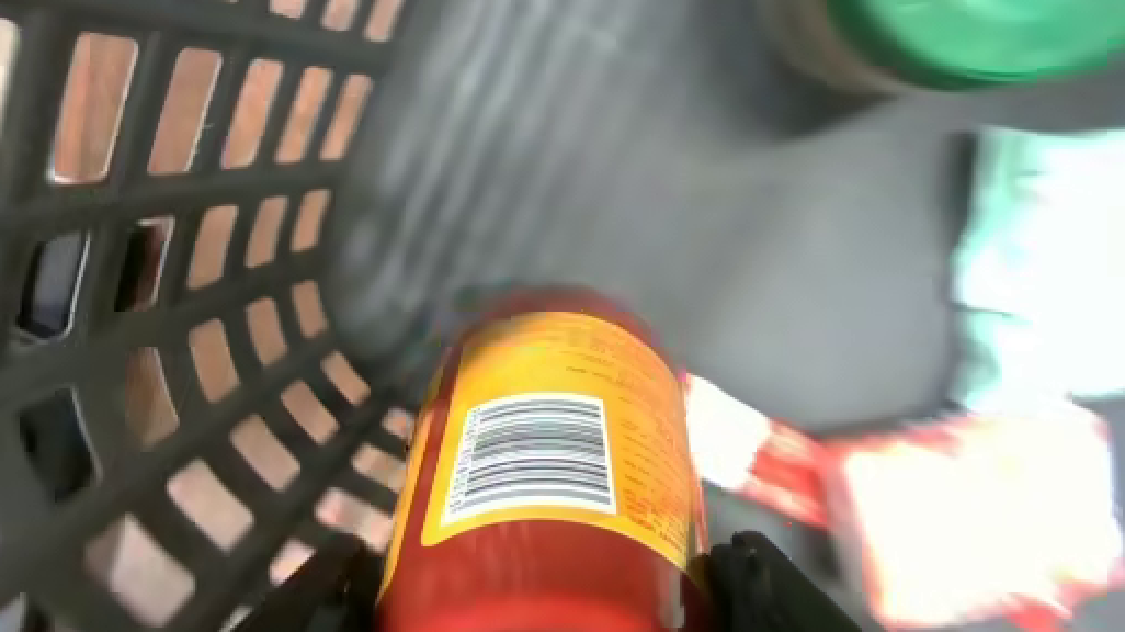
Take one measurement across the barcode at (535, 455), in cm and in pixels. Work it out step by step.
Actual size ≈ 2.0 cm
Edge pixels: (454, 462), (607, 450)
Apparent size = sqrt((607 - 454)^2 + (462 - 450)^2) = 153 px
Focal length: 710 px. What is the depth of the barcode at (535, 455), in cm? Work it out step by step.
Depth = focal length * actual size / apparent size = 710 * 2.0 / 153 = 9.3 cm
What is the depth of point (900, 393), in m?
0.227
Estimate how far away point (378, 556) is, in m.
0.092
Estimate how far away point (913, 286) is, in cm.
21.8
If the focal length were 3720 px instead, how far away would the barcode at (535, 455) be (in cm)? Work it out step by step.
Depth = focal length * actual size / apparent size = 3720 * 2.0 / 153 = 48.6 cm
